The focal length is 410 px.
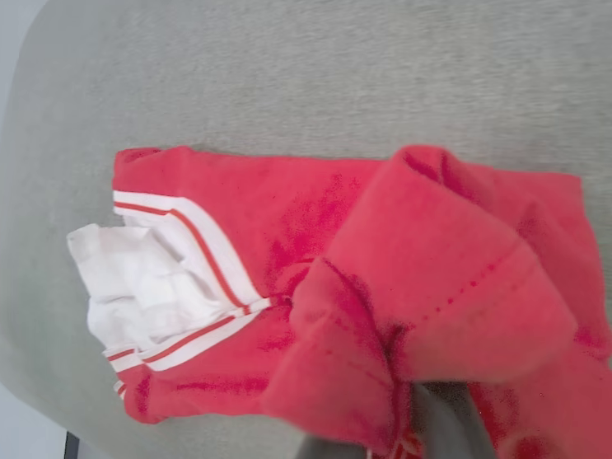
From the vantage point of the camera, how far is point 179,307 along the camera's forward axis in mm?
233

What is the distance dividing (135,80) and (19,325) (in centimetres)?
32.5

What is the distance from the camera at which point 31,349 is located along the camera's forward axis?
49.3 centimetres

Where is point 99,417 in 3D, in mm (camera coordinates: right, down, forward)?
(-172, 159, 372)

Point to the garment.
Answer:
(438, 273)

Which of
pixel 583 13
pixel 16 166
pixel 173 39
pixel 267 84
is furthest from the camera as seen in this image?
pixel 16 166

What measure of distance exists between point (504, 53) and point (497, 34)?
11 mm

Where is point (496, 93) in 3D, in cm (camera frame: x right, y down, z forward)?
(8.6, -6.2, 17.5)

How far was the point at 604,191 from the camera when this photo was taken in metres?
0.141

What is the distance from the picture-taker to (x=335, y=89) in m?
0.235

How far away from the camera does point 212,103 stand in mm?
306

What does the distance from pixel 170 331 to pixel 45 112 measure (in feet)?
1.372

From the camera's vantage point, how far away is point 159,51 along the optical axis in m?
0.373

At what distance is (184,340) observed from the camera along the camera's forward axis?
0.774 ft

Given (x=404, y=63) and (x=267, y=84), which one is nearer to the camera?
(x=404, y=63)

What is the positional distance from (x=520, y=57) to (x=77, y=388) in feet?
1.463

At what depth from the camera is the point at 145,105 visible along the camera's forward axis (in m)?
0.369

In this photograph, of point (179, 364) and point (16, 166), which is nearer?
point (179, 364)
